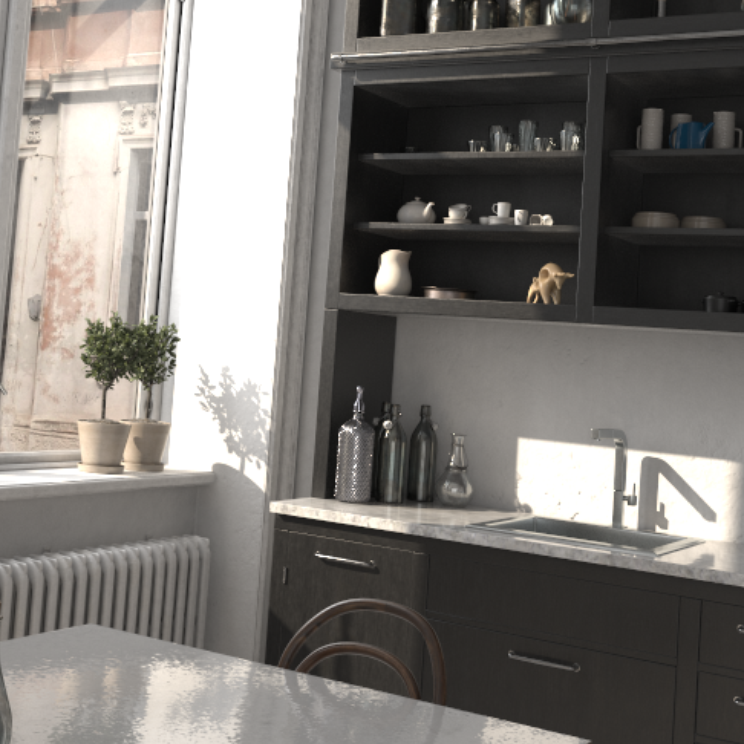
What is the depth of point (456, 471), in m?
4.157
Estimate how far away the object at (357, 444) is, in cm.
413.3
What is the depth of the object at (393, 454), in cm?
419.2
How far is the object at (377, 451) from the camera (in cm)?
431.6
